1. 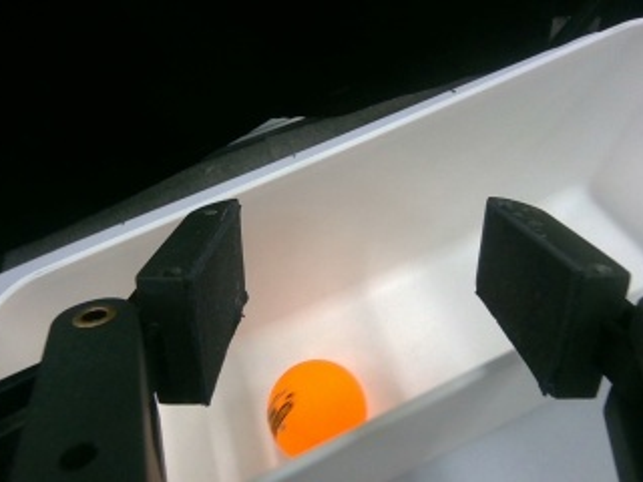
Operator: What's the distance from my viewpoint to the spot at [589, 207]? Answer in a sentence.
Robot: The depth is 232 mm.
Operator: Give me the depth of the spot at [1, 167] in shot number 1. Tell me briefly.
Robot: About 1094 mm.
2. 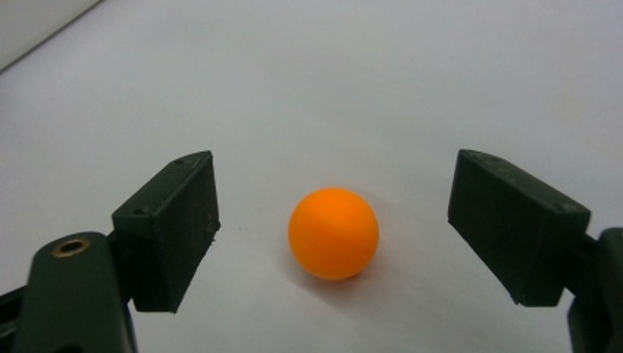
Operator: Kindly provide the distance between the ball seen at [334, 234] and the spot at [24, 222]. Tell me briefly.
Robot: Just about 202 mm.
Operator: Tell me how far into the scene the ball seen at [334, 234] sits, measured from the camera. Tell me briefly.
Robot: 132 mm from the camera.
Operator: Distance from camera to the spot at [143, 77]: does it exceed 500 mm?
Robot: No.
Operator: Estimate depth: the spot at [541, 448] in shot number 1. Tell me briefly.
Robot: Somewhere near 173 mm.
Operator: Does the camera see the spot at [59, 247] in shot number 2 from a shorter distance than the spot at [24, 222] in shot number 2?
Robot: Yes.
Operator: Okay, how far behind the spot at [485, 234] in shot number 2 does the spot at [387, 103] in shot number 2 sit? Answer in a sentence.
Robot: Depth difference is 121 mm.
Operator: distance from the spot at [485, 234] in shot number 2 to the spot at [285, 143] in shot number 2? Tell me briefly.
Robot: 137 mm
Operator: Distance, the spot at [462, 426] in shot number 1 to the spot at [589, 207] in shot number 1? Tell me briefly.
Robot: Approximately 154 mm.
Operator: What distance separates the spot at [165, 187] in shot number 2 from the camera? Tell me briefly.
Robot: Around 79 mm.
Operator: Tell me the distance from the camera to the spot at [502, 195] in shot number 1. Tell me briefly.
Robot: 215 mm or so.
